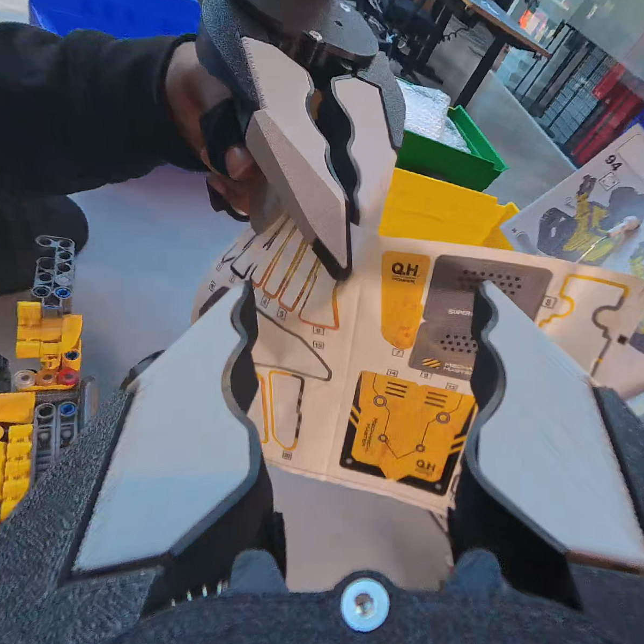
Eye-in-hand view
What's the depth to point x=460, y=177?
0.706 metres from the camera.
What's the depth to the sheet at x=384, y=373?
0.151 metres from the camera.
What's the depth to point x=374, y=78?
0.200 metres from the camera.
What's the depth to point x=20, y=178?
0.307 metres from the camera.
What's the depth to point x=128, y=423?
0.086 metres from the camera.
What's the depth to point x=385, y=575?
0.308 metres from the camera.
